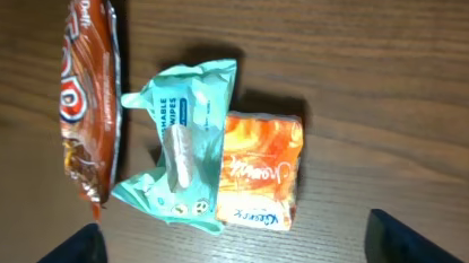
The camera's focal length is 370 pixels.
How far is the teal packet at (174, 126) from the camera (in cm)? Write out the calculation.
Real span ≈ 10.8 cm
Edges: (166, 221), (180, 66)
Span in pixels = √((180 - 166)² + (221 - 66)²) = 156 px
Depth = focal length · real span / span in pixels = 370 · 10.8 / 156 = 25.6 cm
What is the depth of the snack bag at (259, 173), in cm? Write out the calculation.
Real span ≈ 7.3 cm
Edges: (254, 226), (266, 115)
Span in pixels = √((266 - 254)² + (226 - 115)²) = 112 px
Depth = focal length · real span / span in pixels = 370 · 7.3 / 112 = 24.1 cm
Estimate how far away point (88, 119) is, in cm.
27.1
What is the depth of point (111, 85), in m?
0.274
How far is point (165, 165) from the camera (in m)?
0.261
